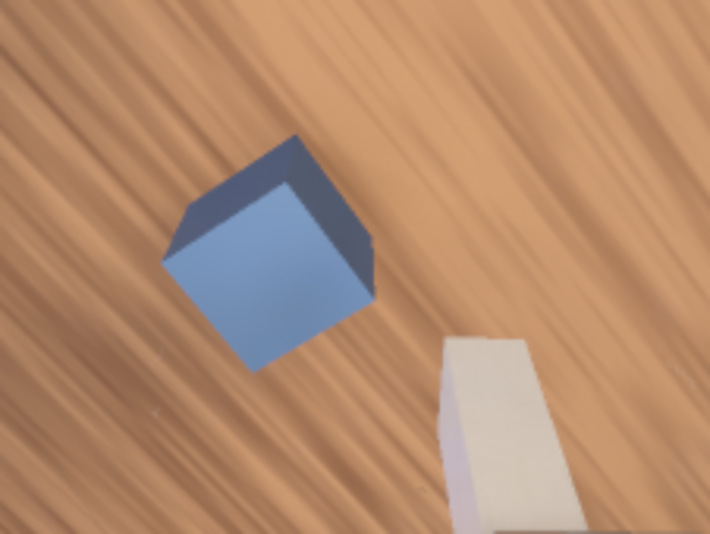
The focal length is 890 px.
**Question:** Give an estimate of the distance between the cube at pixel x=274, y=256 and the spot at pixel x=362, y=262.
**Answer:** 0.022 m

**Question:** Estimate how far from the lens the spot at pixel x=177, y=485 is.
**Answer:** 0.247 m

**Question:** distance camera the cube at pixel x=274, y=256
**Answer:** 0.181 m

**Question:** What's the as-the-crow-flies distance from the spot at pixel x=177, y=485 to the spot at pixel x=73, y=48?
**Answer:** 0.122 m

